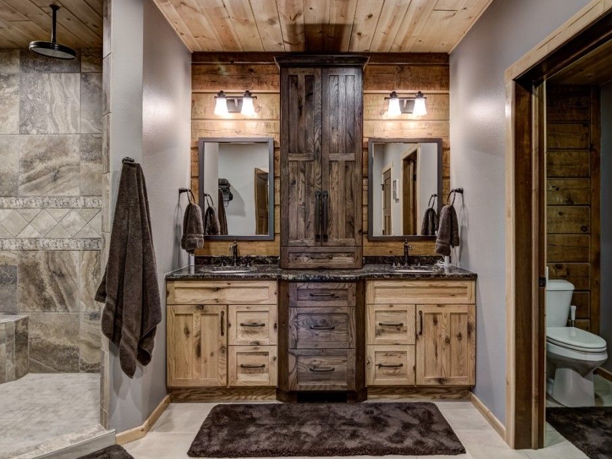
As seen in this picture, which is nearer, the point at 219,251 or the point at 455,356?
the point at 455,356

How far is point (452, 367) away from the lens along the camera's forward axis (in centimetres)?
281

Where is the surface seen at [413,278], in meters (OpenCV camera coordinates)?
(0.76, 0.34, 2.81)

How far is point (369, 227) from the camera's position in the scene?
3.47 meters

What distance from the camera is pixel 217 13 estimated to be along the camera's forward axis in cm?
287

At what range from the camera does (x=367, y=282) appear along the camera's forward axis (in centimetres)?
286

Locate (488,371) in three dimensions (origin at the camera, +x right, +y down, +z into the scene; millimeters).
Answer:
(1189, 918, 2582)

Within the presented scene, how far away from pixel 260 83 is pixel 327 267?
1677 millimetres

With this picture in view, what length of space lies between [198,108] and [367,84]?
1.46 meters

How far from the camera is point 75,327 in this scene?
3.38 m

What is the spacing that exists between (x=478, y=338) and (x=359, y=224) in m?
1.18

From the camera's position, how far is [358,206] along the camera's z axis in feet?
10.3

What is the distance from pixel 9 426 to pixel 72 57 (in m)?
2.46

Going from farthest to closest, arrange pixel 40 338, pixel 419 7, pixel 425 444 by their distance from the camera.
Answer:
pixel 40 338 → pixel 419 7 → pixel 425 444

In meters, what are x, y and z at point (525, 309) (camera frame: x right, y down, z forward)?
(1.23, 0.45, 2.21)

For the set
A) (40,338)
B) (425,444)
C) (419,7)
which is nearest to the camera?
(425,444)

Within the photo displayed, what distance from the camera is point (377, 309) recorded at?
9.35 feet

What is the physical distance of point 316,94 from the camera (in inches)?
123

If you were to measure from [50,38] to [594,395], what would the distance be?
15.8ft

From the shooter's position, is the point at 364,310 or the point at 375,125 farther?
the point at 375,125

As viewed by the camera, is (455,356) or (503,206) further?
(455,356)

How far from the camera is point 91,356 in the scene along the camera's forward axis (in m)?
3.38

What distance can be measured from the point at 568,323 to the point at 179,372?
306cm
